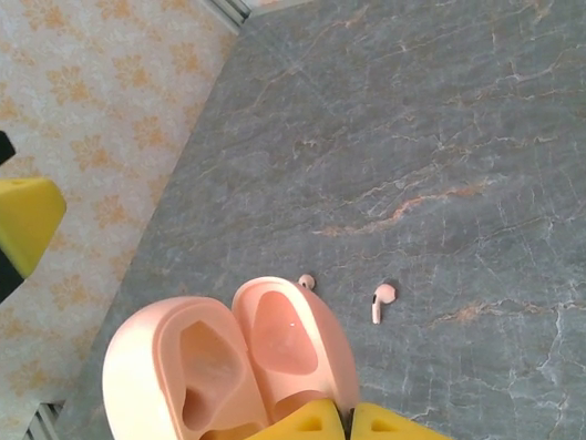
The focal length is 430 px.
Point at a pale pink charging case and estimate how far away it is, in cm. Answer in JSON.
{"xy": [199, 376], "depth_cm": 8.4}
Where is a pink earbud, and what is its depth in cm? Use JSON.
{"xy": [384, 296], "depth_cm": 34.7}
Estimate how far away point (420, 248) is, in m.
0.353
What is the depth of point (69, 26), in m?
0.603
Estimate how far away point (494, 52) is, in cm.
37.5
